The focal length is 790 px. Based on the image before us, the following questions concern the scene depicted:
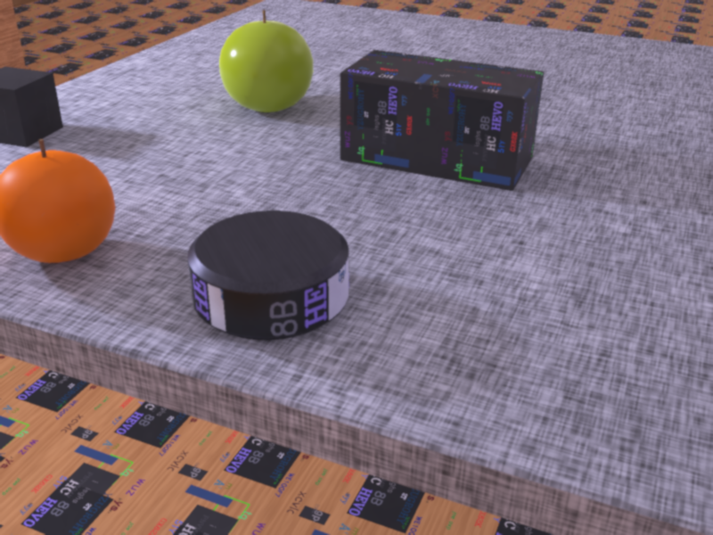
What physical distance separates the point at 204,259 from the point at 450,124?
0.228 meters

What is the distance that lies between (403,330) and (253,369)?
0.081 m

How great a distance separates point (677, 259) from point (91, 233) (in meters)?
0.345

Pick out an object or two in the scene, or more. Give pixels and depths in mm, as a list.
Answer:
- can (269, 275): 392 mm
- box (440, 117): 554 mm
- block (28, 106): 611 mm

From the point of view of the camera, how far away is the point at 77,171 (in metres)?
0.443

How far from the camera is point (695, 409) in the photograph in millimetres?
363

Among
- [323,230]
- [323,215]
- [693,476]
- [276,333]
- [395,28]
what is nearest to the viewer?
[693,476]

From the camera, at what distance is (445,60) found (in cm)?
59.6

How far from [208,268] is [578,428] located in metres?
0.191

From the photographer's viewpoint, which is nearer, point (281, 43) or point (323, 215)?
point (323, 215)

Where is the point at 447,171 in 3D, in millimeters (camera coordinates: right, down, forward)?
(66, -69, 572)

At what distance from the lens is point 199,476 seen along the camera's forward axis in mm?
1232

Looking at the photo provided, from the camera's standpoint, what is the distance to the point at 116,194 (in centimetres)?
54.8

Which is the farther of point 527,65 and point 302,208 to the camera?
point 527,65

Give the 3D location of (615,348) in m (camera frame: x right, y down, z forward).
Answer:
(0.131, 0.041, 0.402)

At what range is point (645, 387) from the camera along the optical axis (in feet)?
1.233

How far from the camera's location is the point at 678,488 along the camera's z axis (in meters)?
0.321

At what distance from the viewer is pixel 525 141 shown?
563 mm
